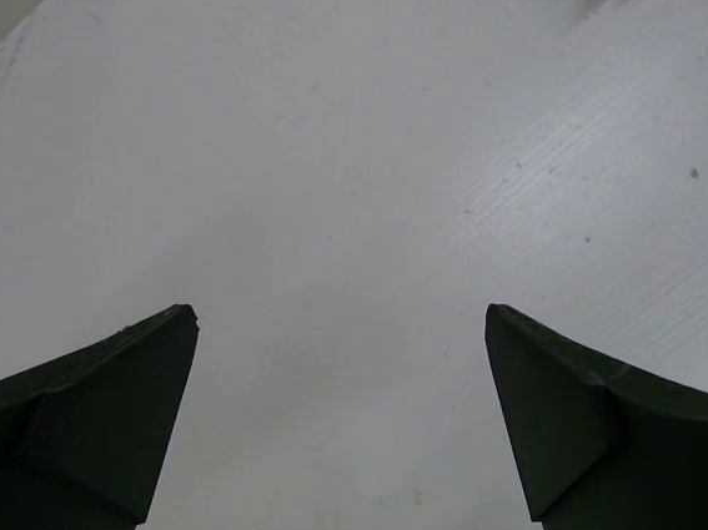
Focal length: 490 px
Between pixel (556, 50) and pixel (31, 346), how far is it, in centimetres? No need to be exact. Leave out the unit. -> 45
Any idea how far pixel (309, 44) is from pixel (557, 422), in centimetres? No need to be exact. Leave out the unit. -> 34
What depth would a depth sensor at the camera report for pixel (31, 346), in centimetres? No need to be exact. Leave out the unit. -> 39
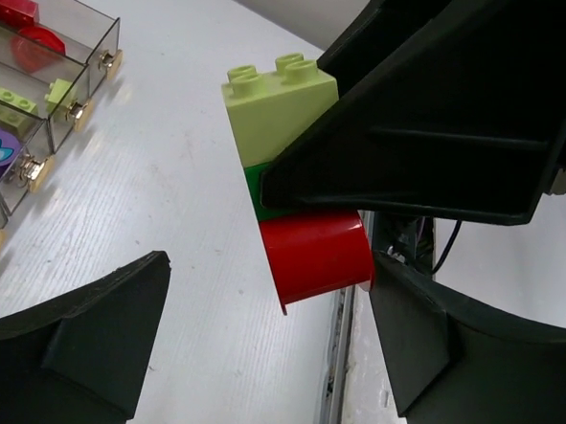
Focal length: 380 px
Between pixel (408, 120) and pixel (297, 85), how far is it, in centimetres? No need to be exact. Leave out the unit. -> 3
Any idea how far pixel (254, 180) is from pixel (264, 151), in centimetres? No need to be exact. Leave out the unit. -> 1
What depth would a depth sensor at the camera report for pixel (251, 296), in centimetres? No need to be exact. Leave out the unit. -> 43
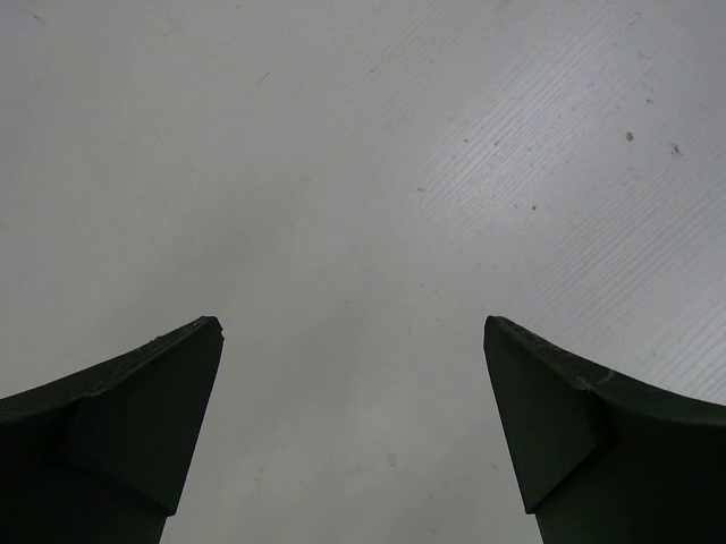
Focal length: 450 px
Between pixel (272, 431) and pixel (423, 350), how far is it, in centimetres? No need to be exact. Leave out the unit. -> 12
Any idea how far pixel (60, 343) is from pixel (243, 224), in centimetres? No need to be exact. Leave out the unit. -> 18
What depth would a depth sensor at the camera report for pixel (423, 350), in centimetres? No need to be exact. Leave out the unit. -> 29
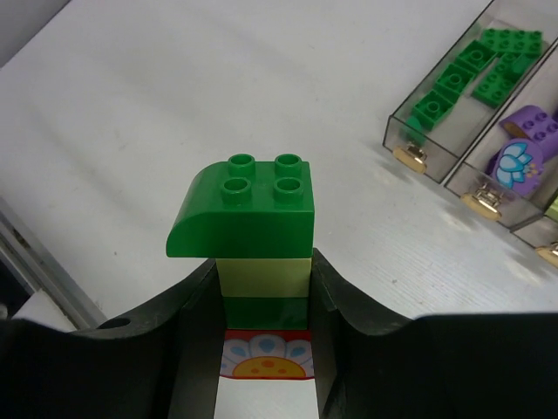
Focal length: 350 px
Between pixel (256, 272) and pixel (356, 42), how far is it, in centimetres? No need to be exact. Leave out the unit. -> 42
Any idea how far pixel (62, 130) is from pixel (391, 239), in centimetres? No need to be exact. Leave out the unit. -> 47
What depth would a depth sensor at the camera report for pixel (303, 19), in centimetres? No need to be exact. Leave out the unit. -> 47
